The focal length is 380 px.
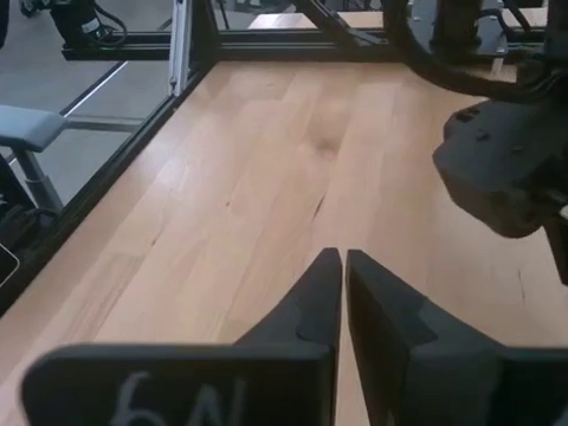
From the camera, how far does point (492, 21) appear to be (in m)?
0.494

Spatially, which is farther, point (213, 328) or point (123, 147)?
point (123, 147)

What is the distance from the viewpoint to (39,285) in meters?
0.343

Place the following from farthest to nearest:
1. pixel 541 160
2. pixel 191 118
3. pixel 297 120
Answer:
pixel 191 118 > pixel 297 120 > pixel 541 160

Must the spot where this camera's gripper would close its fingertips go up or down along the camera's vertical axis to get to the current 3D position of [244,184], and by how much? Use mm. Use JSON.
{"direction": "up", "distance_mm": 48}

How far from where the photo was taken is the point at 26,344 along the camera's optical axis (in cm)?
30.2

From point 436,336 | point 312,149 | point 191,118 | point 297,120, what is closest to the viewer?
point 436,336

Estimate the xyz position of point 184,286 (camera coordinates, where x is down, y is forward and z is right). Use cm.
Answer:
(6.0, 31.6, -8.0)

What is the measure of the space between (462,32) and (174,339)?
0.484m

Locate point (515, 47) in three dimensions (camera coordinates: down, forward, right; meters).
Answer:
(-0.214, 0.478, 0.300)

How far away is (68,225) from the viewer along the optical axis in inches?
15.22

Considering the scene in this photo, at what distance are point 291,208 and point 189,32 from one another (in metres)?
0.360

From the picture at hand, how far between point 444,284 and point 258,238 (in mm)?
157

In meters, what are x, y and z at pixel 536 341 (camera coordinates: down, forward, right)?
(0.083, 0.238, 0.164)

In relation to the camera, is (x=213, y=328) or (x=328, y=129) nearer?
(x=213, y=328)

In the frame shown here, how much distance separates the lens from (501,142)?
0.154 metres

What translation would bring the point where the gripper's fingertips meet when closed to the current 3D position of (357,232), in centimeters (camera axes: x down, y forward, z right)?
(-0.2, 21.8, 4.6)

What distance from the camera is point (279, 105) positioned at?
19.47 inches

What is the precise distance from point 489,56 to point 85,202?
0.505 metres

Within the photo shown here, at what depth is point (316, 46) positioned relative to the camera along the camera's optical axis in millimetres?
561

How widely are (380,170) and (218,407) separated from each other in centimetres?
36.1

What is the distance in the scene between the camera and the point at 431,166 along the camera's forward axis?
37.0 cm

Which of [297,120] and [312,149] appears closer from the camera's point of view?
[312,149]

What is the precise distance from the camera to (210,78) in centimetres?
58.1

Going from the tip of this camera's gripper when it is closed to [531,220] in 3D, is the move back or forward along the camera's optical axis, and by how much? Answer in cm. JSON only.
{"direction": "forward", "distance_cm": 3.5}

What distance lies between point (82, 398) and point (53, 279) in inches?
14.12

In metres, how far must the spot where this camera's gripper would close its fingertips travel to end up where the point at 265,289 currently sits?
0.201
